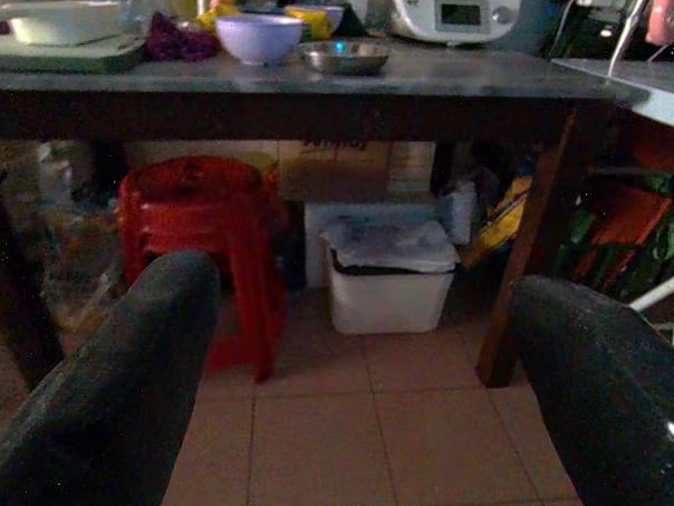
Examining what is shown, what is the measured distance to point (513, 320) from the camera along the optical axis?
3.99 inches

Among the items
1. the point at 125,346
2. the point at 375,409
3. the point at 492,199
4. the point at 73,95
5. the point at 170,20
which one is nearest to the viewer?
the point at 125,346

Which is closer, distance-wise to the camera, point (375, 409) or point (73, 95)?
point (73, 95)

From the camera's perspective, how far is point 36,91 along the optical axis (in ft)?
1.92

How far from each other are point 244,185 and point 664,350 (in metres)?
0.88

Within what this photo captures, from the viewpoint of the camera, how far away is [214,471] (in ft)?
2.88

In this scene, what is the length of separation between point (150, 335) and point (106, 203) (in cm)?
115.5

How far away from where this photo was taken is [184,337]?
0.08 m

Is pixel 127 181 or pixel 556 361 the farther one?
pixel 127 181

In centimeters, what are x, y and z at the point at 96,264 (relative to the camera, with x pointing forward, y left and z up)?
(106.5, 57.3, -2.7)

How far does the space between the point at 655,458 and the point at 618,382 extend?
1.1cm

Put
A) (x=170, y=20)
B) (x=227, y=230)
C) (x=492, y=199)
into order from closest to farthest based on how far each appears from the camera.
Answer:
1. (x=170, y=20)
2. (x=227, y=230)
3. (x=492, y=199)

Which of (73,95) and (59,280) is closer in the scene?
(73,95)

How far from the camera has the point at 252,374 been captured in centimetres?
107.6

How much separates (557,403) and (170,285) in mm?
74

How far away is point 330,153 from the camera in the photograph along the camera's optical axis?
3.797 feet

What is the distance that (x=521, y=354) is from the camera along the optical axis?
3.87 inches

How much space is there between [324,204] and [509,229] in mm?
475

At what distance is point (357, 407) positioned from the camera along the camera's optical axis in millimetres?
1014

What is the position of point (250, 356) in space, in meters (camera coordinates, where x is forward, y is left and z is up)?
(1.009, 0.194, -0.233)

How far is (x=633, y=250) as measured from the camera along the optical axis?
3.963 ft

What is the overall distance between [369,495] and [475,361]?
0.45 meters

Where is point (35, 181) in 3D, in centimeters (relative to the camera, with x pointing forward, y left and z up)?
(108.2, 73.3, 17.3)
